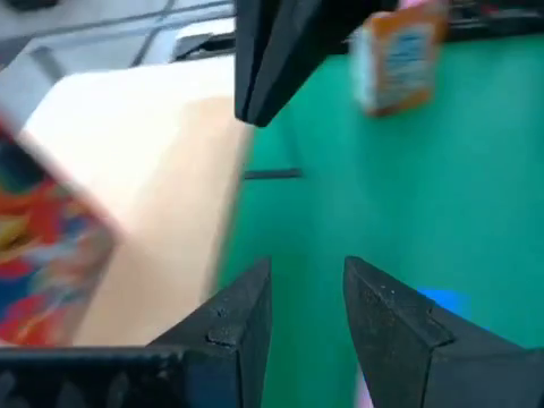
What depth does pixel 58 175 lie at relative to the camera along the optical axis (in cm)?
16.6

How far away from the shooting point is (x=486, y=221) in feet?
1.049

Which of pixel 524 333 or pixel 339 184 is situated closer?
pixel 524 333

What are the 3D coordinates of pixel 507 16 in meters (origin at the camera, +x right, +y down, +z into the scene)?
(0.292, -0.233, 0.450)

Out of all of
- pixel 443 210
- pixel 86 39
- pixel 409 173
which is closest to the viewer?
pixel 443 210

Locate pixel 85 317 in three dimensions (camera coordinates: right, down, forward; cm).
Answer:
(-9.1, 5.5, 17.7)

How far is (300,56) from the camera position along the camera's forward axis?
0.138m

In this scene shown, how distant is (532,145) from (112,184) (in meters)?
0.381

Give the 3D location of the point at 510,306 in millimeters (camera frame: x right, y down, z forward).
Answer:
(181, 78, 274)

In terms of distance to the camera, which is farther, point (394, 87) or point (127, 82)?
point (394, 87)

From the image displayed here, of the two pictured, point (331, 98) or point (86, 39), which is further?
point (86, 39)

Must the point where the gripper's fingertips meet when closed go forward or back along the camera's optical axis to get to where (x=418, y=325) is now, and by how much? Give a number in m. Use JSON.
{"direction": "back", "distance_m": 0.045}

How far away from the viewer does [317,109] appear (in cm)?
45.6

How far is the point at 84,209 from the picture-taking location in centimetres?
18.0

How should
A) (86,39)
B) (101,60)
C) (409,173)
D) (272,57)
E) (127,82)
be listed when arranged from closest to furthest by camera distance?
(272,57), (127,82), (409,173), (101,60), (86,39)

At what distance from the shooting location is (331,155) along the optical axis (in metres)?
0.406

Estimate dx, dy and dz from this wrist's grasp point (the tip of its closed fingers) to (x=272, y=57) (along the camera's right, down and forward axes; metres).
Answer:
(-0.011, -0.075, 0.027)

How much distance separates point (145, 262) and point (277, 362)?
0.152 metres

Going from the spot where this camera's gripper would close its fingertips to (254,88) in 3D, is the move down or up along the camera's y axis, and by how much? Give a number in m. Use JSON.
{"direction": "up", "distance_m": 0.064}

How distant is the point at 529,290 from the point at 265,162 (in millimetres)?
275

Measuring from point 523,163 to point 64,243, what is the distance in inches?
15.14

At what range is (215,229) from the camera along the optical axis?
193mm

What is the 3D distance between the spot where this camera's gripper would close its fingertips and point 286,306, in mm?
214

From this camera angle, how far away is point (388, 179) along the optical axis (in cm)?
37.0

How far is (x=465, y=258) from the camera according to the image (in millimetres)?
304

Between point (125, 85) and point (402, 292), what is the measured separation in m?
0.292
